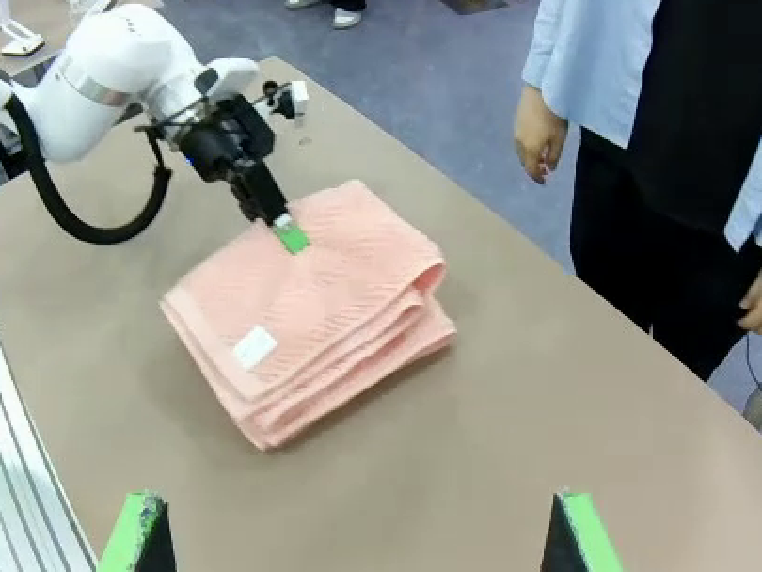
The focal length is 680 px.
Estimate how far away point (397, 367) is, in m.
0.66
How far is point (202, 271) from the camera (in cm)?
70.3
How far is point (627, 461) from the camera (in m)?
0.60
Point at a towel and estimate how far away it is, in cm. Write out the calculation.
Position in the image: (309, 315)
Edges: (203, 374), (427, 239)
Apparent span = √((427 − 203)² + (374 − 239)²) = 262 px
Actual span ≈ 25.8 cm
Distance from the camera = focal length × actual span ÷ apparent span = 680 × 25.8 ÷ 262 = 67.0 cm
